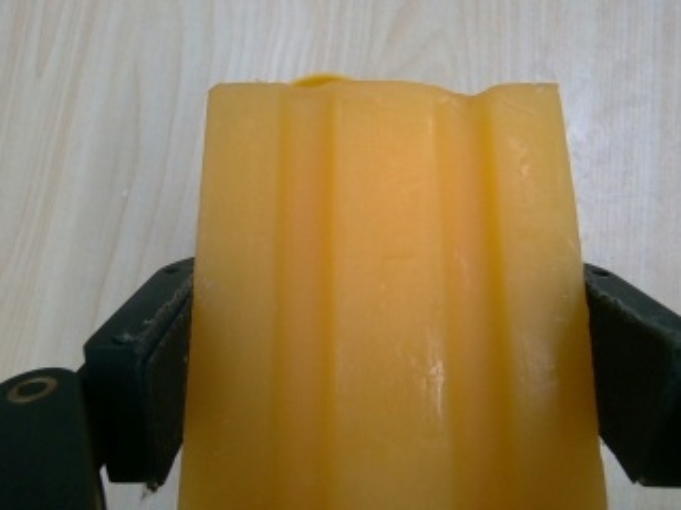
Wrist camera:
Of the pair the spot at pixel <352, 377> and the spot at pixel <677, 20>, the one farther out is the spot at pixel <677, 20>.
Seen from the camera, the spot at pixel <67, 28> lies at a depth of 22.3 centimeters.
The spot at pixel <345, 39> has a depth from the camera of 21.5 centimeters.
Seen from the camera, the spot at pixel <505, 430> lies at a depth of 7.3 centimeters.
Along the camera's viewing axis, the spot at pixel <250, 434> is 7.2 centimeters out.
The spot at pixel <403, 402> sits 7.2 centimeters from the camera.
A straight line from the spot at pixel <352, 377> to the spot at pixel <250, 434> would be 1.8 centimeters long.
